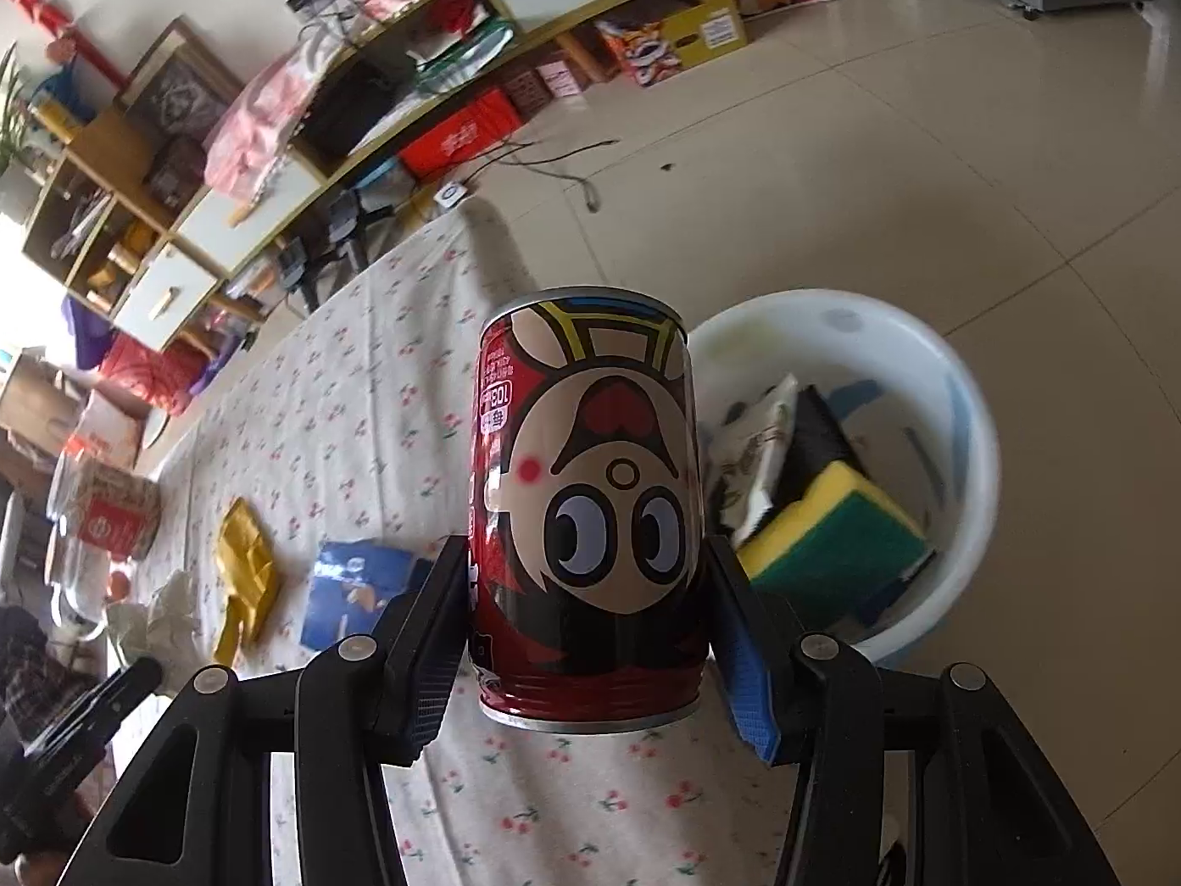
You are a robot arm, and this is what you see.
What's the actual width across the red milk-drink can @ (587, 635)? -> 4.6 cm
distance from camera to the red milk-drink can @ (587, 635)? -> 8.7 cm
